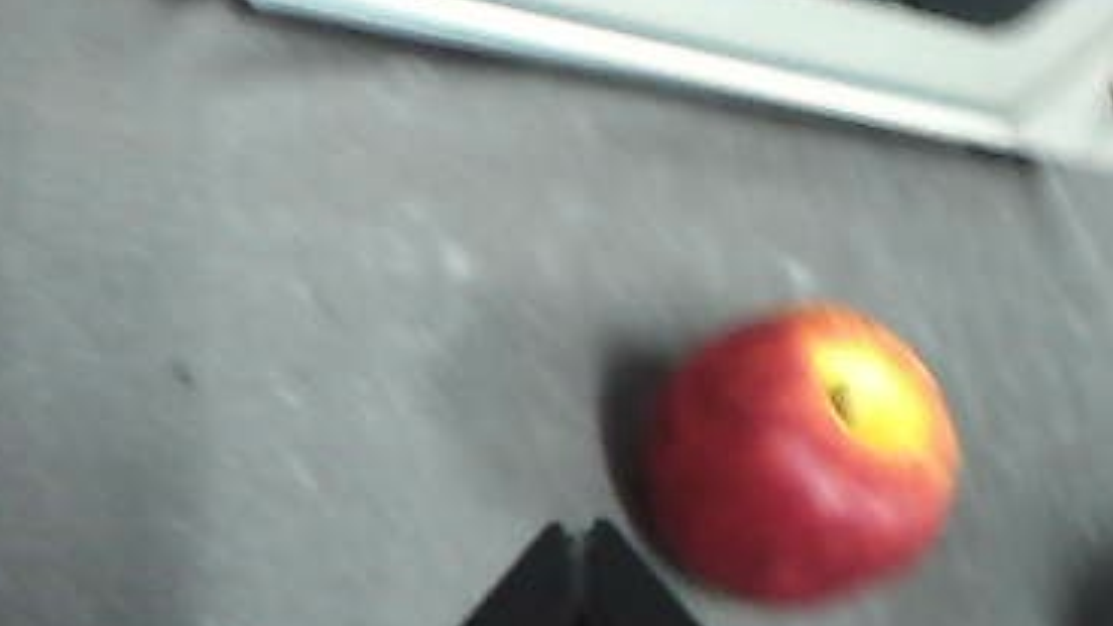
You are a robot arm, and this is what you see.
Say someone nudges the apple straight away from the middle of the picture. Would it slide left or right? right
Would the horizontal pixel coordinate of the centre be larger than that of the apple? no
